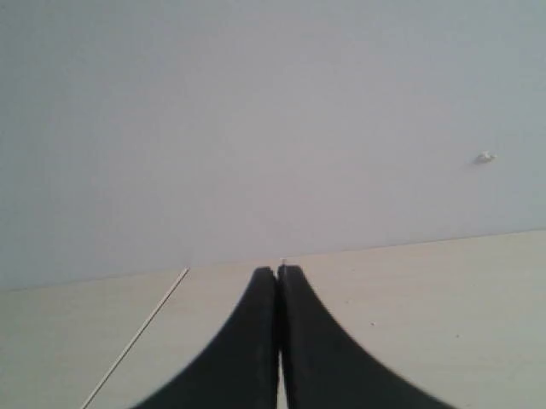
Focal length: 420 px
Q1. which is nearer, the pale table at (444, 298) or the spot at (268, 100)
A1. pale table at (444, 298)

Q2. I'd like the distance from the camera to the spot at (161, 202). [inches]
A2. 28.3

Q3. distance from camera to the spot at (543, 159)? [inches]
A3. 23.4

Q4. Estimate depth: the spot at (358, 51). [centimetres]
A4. 57.8

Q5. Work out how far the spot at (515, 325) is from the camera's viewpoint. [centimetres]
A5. 45.0

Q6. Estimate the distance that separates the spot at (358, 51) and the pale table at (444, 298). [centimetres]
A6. 34.2

